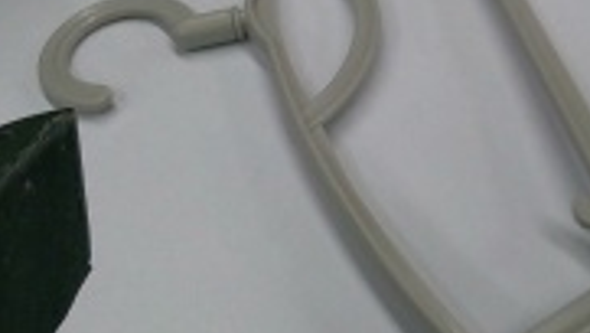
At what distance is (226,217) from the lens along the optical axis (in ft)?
0.75

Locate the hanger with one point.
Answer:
[242, 17]

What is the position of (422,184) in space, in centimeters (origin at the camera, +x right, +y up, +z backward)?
(4.1, -0.5, -23.0)

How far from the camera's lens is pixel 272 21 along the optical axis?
0.898 ft

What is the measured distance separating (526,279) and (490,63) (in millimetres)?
87

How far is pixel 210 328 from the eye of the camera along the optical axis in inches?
8.20

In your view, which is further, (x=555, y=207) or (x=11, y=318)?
(x=555, y=207)

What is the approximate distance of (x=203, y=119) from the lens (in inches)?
10.03

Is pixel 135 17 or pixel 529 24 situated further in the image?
pixel 135 17

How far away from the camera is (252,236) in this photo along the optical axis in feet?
0.74

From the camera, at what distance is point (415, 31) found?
27.1cm

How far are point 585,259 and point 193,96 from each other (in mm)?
144

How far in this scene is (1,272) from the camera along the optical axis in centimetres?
7.7

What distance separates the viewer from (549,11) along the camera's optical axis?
271mm

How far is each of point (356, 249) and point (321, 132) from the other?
0.141 ft

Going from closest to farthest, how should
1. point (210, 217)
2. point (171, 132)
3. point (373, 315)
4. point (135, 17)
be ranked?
point (373, 315) → point (210, 217) → point (171, 132) → point (135, 17)

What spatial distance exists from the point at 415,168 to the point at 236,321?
2.97 inches

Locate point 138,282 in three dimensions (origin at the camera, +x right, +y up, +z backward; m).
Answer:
(-0.047, -0.034, -0.219)
